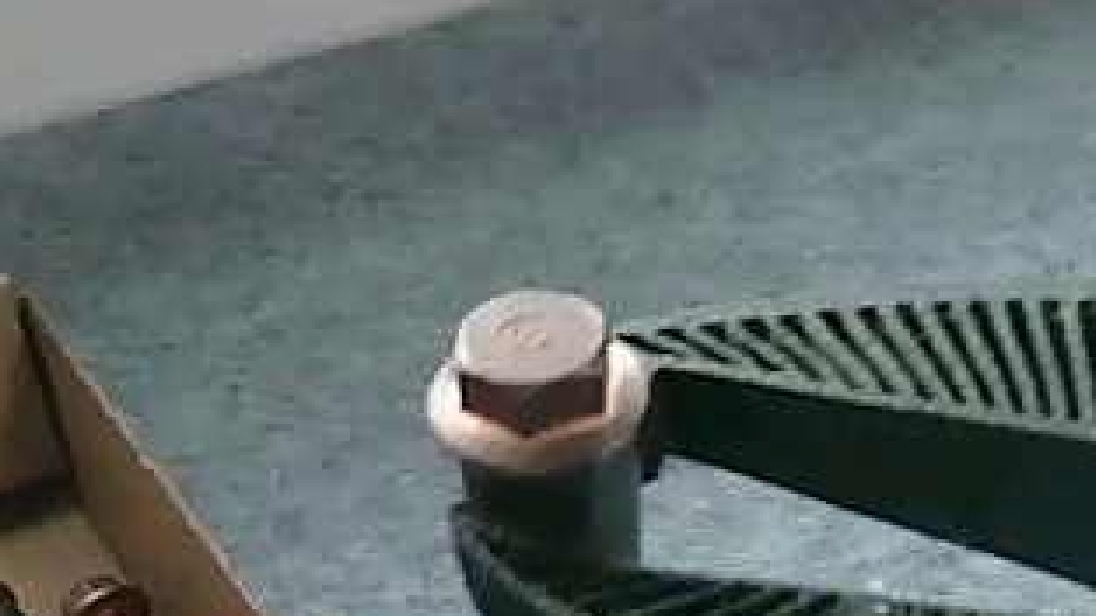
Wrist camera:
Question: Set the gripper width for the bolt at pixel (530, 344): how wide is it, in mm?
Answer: 14 millimetres.

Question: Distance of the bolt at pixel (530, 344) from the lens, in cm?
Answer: 14.7 centimetres.

